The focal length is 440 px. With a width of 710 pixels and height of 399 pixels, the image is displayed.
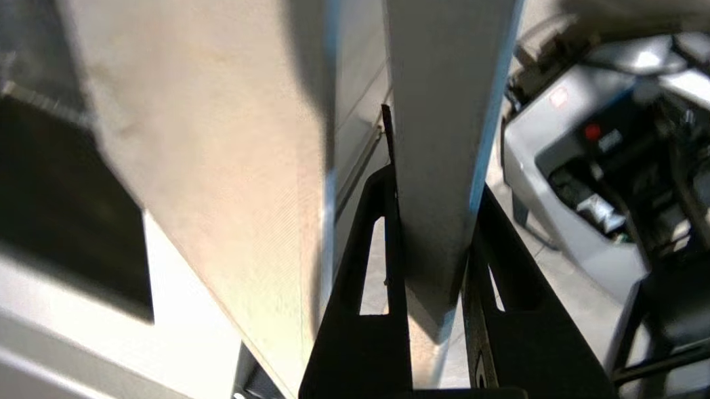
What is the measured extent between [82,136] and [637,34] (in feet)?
3.081

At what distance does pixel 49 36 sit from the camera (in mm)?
632

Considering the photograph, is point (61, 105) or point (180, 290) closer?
point (180, 290)

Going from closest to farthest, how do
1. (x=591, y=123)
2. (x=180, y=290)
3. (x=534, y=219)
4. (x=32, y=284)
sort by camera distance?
(x=180, y=290), (x=32, y=284), (x=591, y=123), (x=534, y=219)

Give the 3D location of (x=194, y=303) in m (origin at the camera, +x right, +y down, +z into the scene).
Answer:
(-0.172, 0.111, 0.477)

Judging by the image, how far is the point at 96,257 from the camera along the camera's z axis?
59.0 cm

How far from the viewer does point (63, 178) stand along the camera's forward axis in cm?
64.4

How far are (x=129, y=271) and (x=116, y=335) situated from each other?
97 mm

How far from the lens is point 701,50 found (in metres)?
0.682

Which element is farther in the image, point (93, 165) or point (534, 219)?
point (534, 219)

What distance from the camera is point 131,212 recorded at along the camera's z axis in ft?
2.090

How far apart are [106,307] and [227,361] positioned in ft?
0.577

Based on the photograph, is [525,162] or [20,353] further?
[525,162]

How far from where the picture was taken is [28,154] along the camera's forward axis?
652 mm

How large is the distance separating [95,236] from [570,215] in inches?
34.01

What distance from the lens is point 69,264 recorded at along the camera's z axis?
0.577m

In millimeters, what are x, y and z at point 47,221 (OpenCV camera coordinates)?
(-410, 30, 603)

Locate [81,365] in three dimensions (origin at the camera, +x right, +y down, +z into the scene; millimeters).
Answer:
(-400, 243, 661)

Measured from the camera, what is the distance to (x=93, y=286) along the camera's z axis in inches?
22.38

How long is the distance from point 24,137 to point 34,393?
367mm

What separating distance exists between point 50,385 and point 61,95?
16.85 inches

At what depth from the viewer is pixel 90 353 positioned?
2.205 ft

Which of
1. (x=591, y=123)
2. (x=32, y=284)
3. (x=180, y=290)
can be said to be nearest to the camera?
(x=180, y=290)
